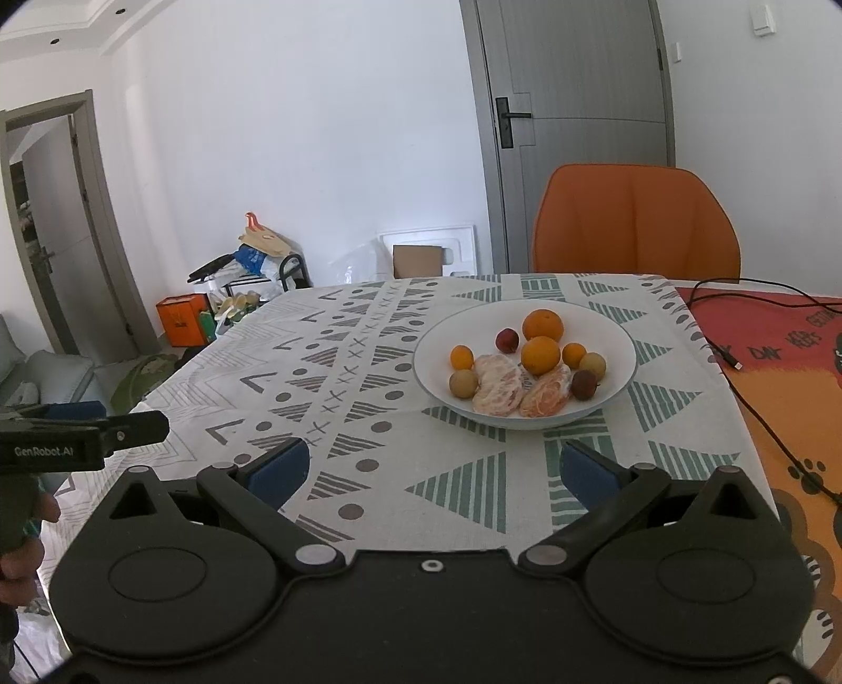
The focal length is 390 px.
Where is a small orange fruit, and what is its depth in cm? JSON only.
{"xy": [460, 357], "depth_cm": 38.8}
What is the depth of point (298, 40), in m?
1.43
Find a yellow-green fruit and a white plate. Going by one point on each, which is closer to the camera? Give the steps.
Yellow-green fruit: at (592, 362), depth ≈ 33.7 cm
White plate: at (474, 329), depth ≈ 42.7 cm
Depths: 33.7 < 42.7
Closer to the camera: yellow-green fruit
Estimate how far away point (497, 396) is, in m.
0.33
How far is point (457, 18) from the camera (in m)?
1.28
